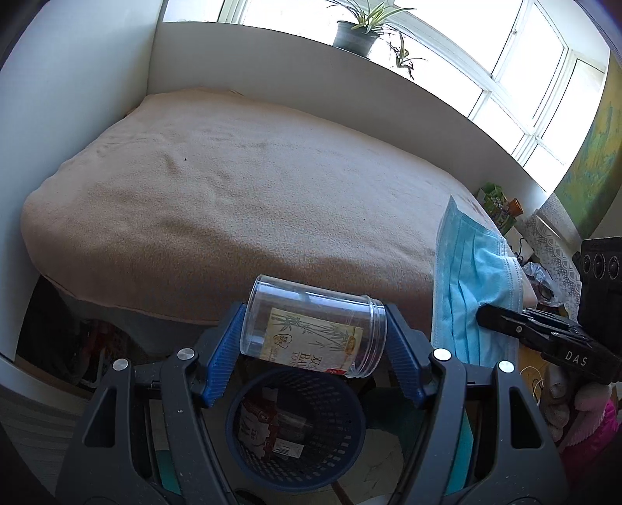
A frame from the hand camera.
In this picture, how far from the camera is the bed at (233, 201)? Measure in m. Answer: 0.202
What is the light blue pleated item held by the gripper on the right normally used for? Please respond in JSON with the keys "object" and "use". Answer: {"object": "disposable face mask", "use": "covering the nose and mouth to limit the spread of germs and dust"}
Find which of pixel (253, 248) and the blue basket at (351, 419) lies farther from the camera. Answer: blue basket at (351, 419)
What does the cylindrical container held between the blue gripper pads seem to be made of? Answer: The container seems to be made of clear plastic.
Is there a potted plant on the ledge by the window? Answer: Yes, a potted plant stands on the ledge by the window.
